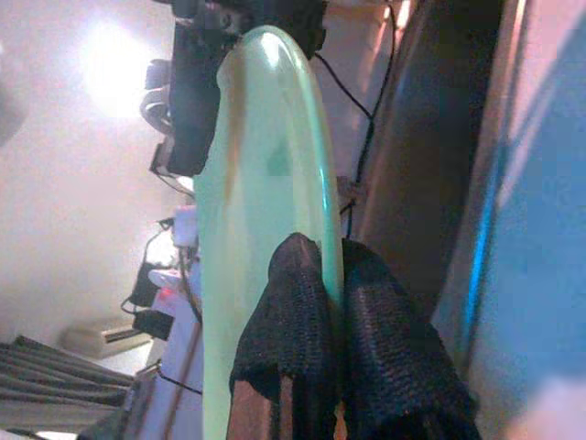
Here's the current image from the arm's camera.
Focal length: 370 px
Seen from the camera, the point at (490,379) lies at a depth of 12.2 centimetres.
From the camera's viewpoint, the farther of the point at (528,349) and the point at (322,225) is the point at (528,349).
The distance from the camera to the point at (359,313) is 6.7 centimetres.
Between the point at (195,330) and the point at (353,340), the lens is nearest to the point at (353,340).
The point at (195,330) and the point at (528,349) are 53.3 centimetres apart.
The straight-line distance between the point at (359,313) and the point at (482,324) is 9.1 centimetres.
The distance between the lens and the point at (482,324) is 13.4 centimetres.
The point at (322,225) lies at a distance from the point at (353,340) of about 2.4 centimetres.
